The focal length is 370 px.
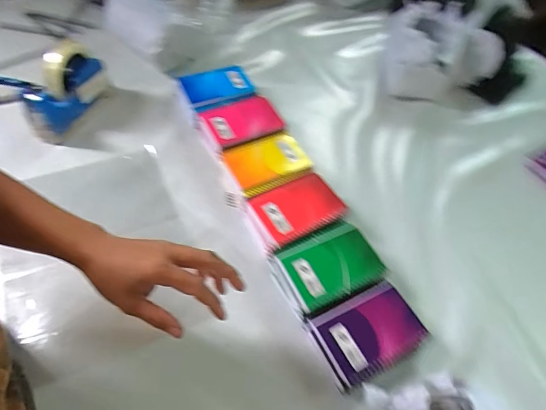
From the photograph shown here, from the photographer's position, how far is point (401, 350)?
47.1 centimetres

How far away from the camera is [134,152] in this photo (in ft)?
2.056

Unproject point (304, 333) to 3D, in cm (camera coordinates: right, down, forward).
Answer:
(4.0, 17.0, 49.2)

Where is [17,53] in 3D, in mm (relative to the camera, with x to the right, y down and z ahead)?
(-545, -321, 765)

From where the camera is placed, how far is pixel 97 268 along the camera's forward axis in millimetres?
332

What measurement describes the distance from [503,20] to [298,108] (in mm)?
535

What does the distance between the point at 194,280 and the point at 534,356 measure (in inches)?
20.59

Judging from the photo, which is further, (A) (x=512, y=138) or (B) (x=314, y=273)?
(A) (x=512, y=138)

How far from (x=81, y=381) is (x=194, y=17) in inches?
24.46

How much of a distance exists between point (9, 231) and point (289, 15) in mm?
818

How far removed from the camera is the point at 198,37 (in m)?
0.771

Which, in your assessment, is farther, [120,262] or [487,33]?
[487,33]

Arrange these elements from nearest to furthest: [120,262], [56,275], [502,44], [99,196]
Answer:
[120,262] < [56,275] < [99,196] < [502,44]

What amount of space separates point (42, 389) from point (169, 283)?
0.244 metres

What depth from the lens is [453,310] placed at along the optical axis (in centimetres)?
60.3

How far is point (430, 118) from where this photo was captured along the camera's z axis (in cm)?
78.7

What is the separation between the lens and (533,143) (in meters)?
0.759

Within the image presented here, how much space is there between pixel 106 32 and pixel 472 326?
34.97 inches

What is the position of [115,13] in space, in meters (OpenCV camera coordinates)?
(-0.339, -0.410, 0.788)

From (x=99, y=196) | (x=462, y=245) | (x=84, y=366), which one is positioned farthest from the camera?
(x=462, y=245)

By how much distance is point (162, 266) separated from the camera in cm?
32.4

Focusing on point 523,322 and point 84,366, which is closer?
point 84,366

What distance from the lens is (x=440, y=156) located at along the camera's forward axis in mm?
704
